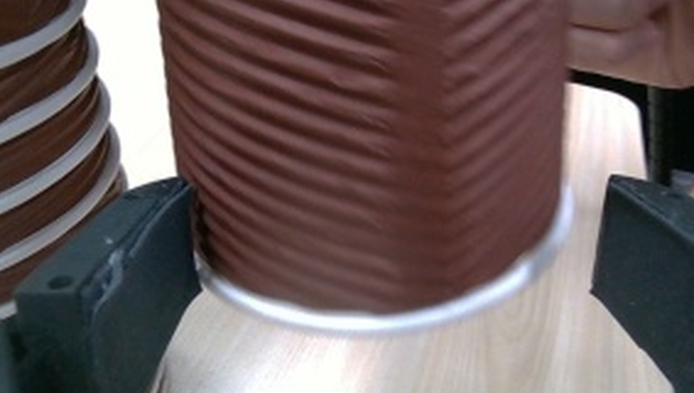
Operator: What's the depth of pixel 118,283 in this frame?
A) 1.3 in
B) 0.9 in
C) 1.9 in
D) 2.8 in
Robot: D
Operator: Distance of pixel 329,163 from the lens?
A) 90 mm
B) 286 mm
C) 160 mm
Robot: A
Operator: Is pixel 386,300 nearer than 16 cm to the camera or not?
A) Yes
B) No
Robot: A
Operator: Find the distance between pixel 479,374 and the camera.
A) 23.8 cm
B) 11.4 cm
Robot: A
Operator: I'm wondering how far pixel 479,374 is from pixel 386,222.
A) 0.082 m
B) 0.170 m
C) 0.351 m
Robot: B
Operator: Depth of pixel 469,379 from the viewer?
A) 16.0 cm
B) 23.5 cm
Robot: B
